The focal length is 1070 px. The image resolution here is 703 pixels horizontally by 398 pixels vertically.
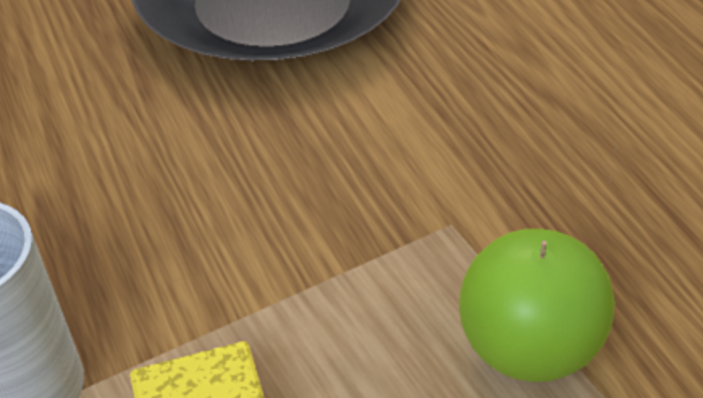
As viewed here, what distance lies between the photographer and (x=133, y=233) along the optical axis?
66.3 cm

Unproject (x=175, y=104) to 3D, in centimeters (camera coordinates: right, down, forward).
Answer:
(-12.1, -6.5, 75.1)

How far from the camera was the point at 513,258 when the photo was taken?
0.53 meters

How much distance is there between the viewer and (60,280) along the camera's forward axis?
638mm

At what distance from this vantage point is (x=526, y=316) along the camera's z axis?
1.700 feet

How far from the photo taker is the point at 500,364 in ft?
1.76

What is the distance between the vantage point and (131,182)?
69.7cm

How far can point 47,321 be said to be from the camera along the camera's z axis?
1.735 feet

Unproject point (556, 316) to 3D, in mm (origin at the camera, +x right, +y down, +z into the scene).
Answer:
(101, 57, 516)

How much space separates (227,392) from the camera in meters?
0.52

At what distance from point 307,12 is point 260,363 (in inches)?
12.90

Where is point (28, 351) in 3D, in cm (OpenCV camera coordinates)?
(-15.5, 7.4, 52.3)

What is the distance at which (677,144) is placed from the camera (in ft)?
2.30
